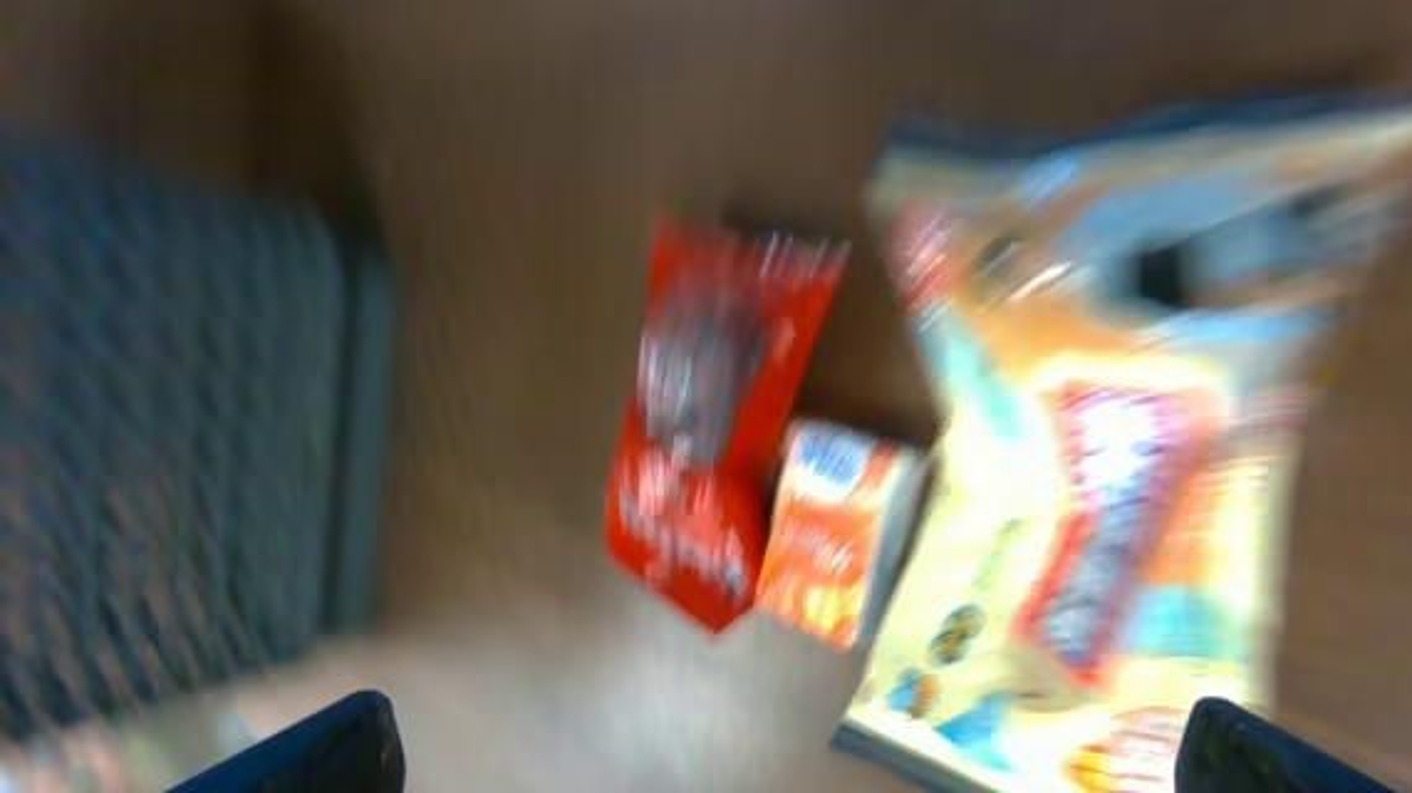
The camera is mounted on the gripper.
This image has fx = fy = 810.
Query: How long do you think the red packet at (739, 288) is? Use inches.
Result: Maybe 6.3 inches.
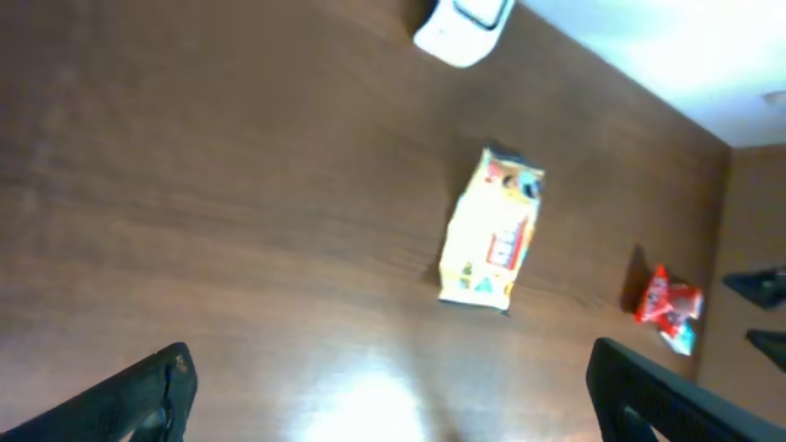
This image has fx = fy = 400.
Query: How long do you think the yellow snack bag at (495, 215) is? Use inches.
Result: Maybe 8.3 inches.
